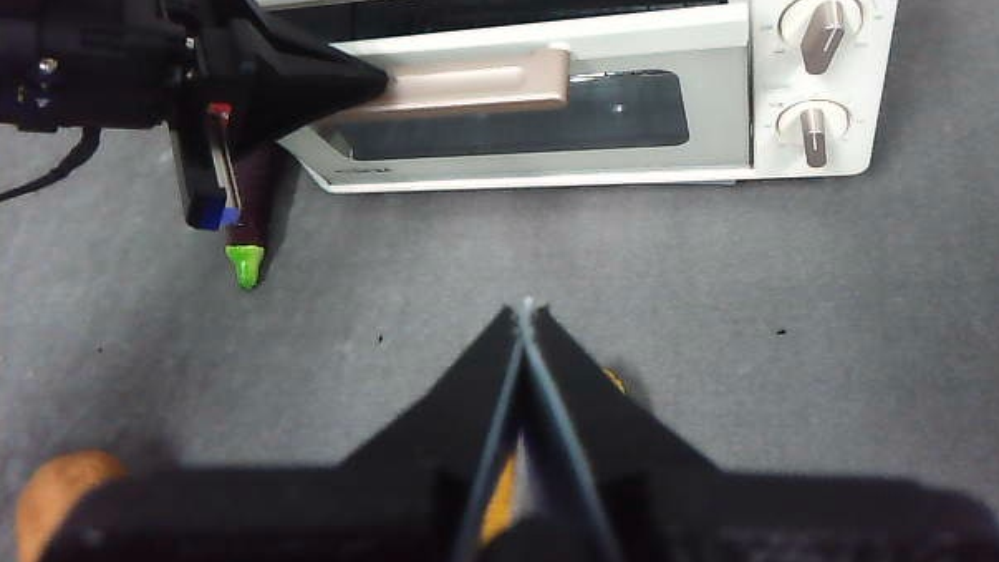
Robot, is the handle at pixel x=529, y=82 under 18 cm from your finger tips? No.
